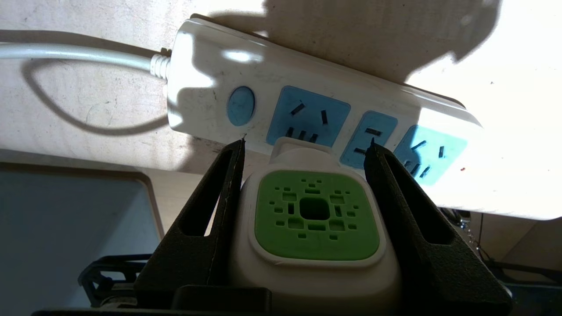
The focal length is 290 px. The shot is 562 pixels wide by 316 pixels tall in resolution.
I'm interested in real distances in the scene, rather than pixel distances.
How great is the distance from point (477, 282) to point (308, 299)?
0.122 feet

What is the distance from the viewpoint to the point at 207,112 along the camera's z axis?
154 millimetres

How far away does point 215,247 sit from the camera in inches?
2.85

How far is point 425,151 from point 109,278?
1.477ft

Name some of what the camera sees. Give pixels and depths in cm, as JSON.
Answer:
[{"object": "round blue button", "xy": [240, 106], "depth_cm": 15.0}]

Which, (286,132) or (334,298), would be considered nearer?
(334,298)

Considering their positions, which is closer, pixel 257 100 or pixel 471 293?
pixel 471 293

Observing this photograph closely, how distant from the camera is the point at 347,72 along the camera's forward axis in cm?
15.1

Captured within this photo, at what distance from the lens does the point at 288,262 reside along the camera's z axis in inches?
2.69

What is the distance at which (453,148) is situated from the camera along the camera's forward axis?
0.508 feet

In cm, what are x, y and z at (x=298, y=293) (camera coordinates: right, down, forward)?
(0.4, 3.0, 6.6)

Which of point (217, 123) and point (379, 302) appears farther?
point (217, 123)

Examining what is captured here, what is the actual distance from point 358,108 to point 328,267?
0.098 m

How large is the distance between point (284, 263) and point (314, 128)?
3.75 inches

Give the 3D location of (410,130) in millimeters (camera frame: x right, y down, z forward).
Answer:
(67, -16, 150)

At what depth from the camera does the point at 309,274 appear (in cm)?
6.8

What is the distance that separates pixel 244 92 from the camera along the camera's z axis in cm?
14.6

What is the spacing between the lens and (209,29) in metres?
0.138
